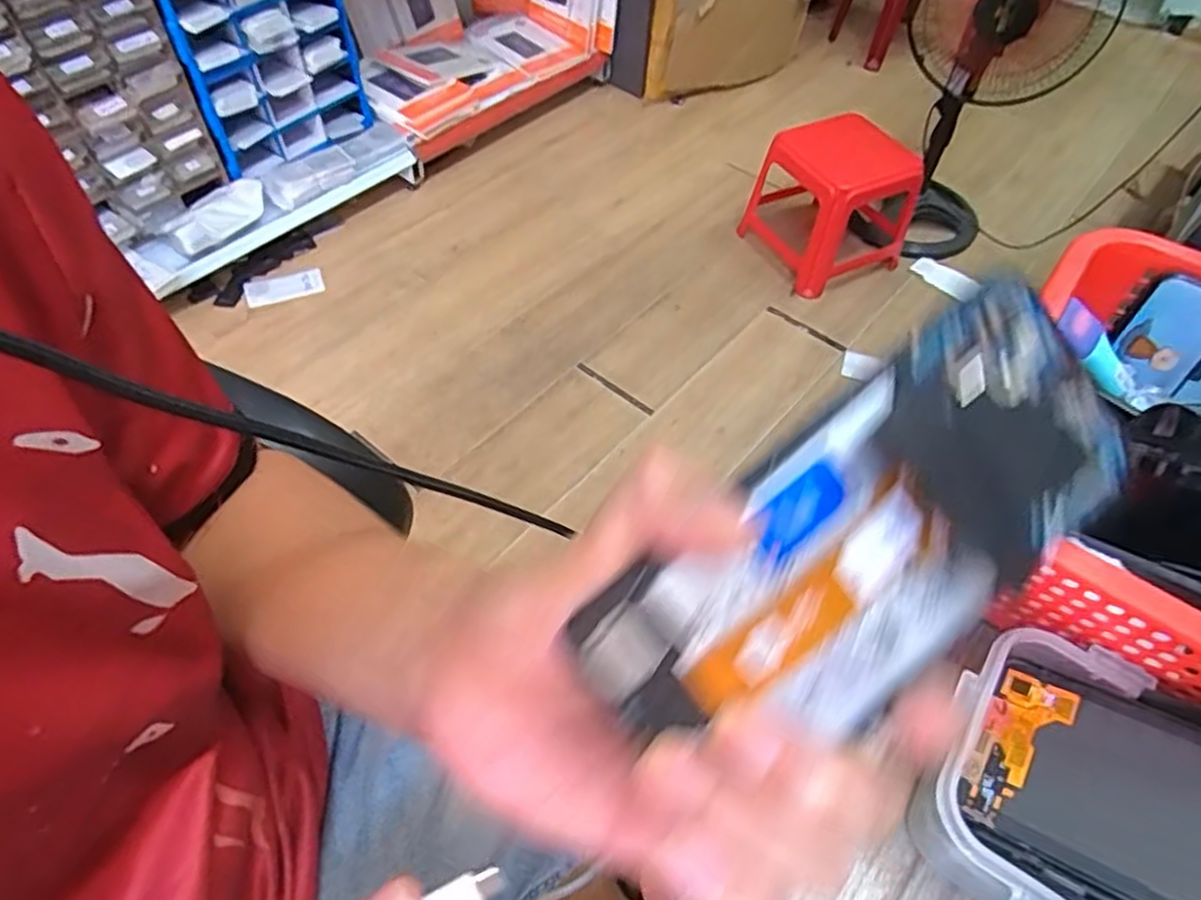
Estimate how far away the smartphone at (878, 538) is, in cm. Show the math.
Opposite edges: (635, 735), (1082, 367)
Actual size parallel to the image plane ≈ 15.4 cm
Apparent size = √((1082 - 635)² + (735 - 367)²) = 579 px
Focal length ≈ 730 px
Distance from the camera = focal length × actual size / apparent size = 730 × 15.4 / 579 = 19.4 cm
